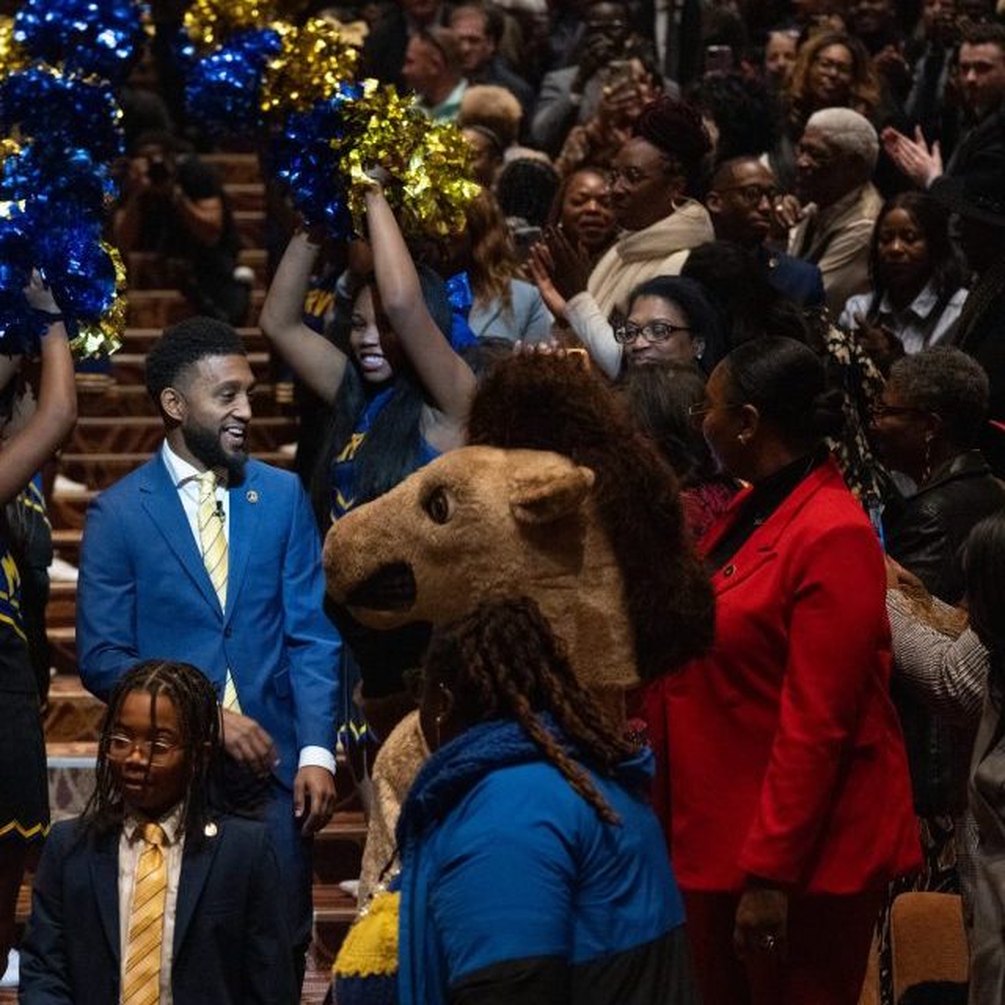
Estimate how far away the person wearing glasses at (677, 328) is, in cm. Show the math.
Endpoints: (613, 331), (723, 330)
Physical size ≈ 30.4 cm
Size in pixels = sqrt((723 - 613)^2 + (331 - 330)^2) = 110 px
Focal length ≈ 4350 px
Depth = focal length * physical size / size in pixels = 4350 * 30.4 / 110 = 1202.2 cm
